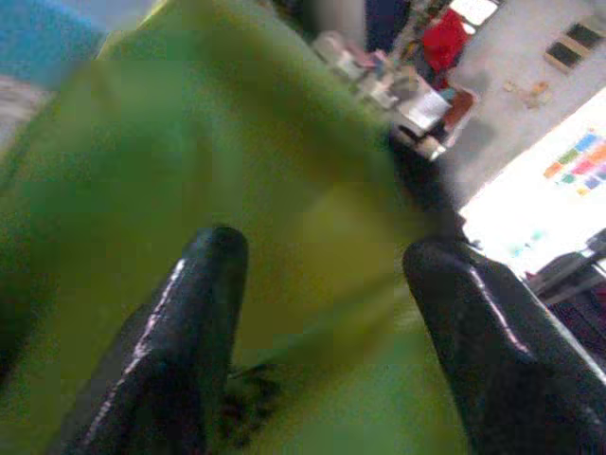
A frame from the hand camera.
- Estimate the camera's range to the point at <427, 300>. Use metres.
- Estimated at 0.089 m.
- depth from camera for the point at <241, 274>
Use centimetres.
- Depth: 9.3 cm.
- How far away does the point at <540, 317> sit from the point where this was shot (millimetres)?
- Roughly 63 mm.
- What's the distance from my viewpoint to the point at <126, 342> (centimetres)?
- Approximately 6.0 cm.
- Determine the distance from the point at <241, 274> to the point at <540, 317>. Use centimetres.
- I'd say 6.2 cm.
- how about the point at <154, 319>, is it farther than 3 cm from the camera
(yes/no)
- Yes
